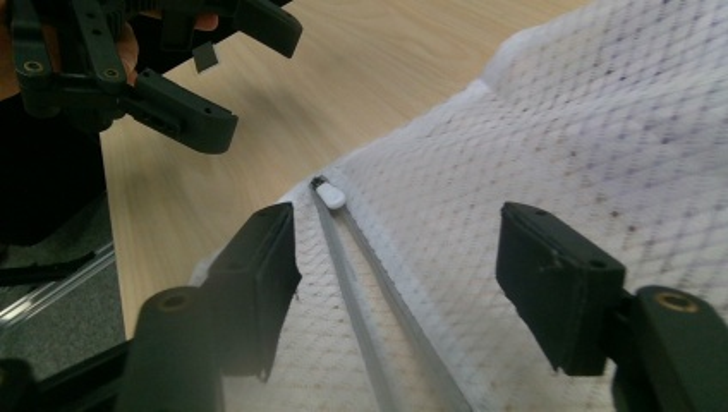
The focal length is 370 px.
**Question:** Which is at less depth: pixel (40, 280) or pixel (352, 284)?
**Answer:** pixel (352, 284)

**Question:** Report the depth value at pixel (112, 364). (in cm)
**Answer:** 6 centimetres

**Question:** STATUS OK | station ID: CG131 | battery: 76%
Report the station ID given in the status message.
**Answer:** The station ID is CG131.

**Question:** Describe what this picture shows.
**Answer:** A white mesh fabric item with a zipper lies on a light wood-look table, with black gripper jaws in the foreground and another black gripper at the upper left.

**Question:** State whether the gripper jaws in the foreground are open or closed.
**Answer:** The foreground gripper jaws are open.

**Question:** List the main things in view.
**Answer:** White mesh fabric, zipper, wooden table, black grippers, grey floor

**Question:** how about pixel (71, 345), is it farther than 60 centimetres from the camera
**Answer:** yes

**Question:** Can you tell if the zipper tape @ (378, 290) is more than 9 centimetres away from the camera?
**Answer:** yes

